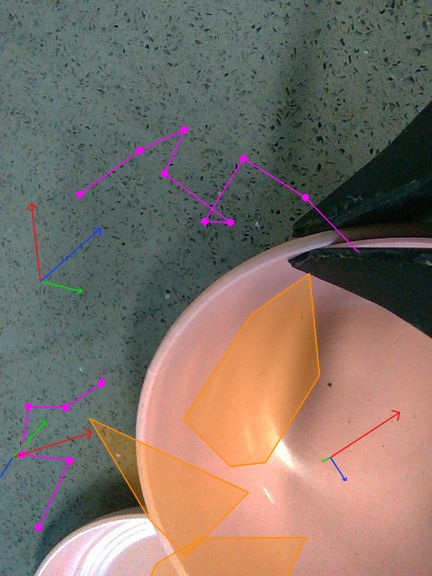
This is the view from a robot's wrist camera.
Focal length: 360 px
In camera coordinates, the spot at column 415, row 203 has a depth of 6.7 centimetres.
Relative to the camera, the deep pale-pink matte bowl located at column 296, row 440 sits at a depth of 14.3 centimetres.
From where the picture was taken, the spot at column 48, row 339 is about 19.8 centimetres away.
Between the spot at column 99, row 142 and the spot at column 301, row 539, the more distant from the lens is the spot at column 99, row 142.
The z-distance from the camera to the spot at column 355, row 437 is 13.7 centimetres.
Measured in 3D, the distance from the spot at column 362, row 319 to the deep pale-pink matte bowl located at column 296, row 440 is 5.5 centimetres.
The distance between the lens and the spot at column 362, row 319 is 13.0 centimetres.
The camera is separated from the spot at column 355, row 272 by 7.3 centimetres.
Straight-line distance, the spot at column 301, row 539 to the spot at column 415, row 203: 12.7 centimetres.
